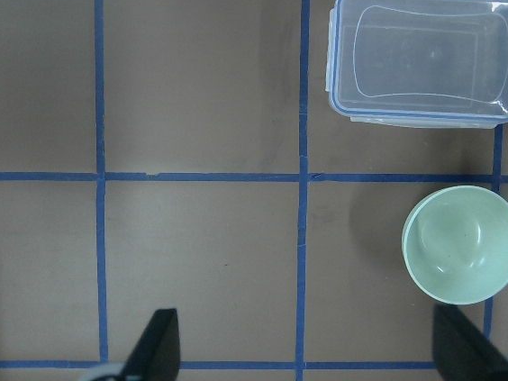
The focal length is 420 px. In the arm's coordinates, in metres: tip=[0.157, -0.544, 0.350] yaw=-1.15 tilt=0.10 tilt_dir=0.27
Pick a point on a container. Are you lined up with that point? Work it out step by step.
Container: pixel (421, 57)
Spot straight below the gripper: (278, 208)
Gap right in the picture ~ 0.148 m
Gap up in the picture ~ 0.164 m
Picture right, in the arm's axes = (cos(yaw), sin(yaw)) = (cos(-1.15), sin(-1.15)) = (0.408, -0.913)
Picture up, in the arm's axes = (-sin(yaw), cos(yaw)) = (0.913, 0.408)
Move = gap right * picture right + gap up * picture up = 0.148 * (0.408, -0.913) + 0.164 * (0.913, 0.408) = (0.210, -0.068) m
New position = tip + move = (0.157, -0.544) + (0.210, -0.068) = (0.367, -0.612) m
Length of the move = sqrt(0.210**2 + (-0.068)**2) = 0.221 m
Lined up (within 0.02 m)? 0.221 >= 0.02, so no
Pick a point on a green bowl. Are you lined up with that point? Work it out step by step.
Green bowl: pixel (463, 243)
Spot straight below the gripper: (278, 208)
Gap right in the picture ~ 0.225 m
Gap up in the picture ~ -0.047 m
Picture right, in the arm's axes = (cos(yaw), sin(yaw)) = (cos(-1.15), sin(-1.15)) = (0.408, -0.913)
Picture up, in the arm's axes = (-sin(yaw), cos(yaw)) = (0.913, 0.408)
Move = gap right * picture right + gap up * picture up = 0.225 * (0.408, -0.913) + (-0.047) * (0.913, 0.408) = (0.049, -0.225) m
New position = tip + move = (0.157, -0.544) + (0.049, -0.225) = (0.206, -0.769) m
Length of the move = sqrt(0.049**2 + (-0.225)**2) = 0.230 m
Lined up (within 0.02 m)? 0.230 >= 0.02, so no
